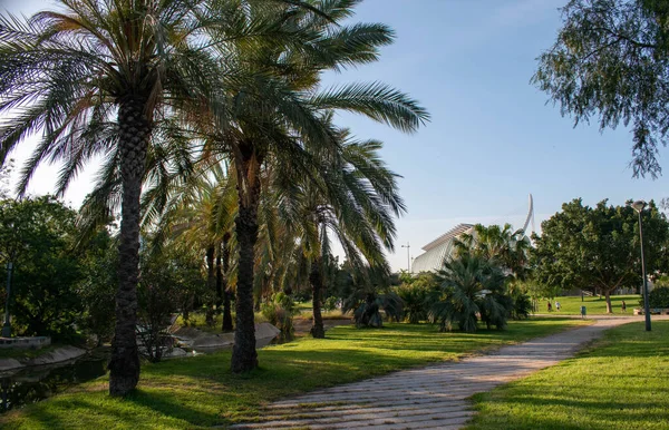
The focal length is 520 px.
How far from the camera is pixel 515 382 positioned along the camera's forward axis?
32.0 feet

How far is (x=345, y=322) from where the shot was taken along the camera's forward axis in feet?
115

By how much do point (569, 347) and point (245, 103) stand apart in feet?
42.1

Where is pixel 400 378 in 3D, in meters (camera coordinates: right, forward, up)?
(1.40, 11.05, -3.45)

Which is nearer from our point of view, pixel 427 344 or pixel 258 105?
pixel 258 105

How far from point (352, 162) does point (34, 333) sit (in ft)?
65.8

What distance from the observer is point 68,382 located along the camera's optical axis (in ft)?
50.0

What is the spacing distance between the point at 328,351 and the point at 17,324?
56.3 ft

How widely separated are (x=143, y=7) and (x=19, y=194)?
4549mm

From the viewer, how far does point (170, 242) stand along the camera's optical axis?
22.9 metres

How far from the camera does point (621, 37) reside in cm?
909

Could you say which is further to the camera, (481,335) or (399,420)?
(481,335)

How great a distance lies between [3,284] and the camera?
2345cm

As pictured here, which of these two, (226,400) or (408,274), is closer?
(226,400)

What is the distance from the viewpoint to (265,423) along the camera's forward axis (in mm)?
7324

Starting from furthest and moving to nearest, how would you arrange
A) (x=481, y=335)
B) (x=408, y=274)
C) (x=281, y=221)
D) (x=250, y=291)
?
(x=408, y=274), (x=481, y=335), (x=281, y=221), (x=250, y=291)

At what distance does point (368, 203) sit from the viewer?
10484 mm

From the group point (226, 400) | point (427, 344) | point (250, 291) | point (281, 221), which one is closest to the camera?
point (226, 400)

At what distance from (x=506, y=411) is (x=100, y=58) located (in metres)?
8.85

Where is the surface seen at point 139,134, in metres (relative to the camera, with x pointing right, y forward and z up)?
(-3.60, 9.67, 1.50)

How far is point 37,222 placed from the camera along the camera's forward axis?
25.3 m

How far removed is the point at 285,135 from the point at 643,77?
21.9ft

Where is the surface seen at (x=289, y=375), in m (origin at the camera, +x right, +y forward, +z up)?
(-0.95, 10.98, -3.38)
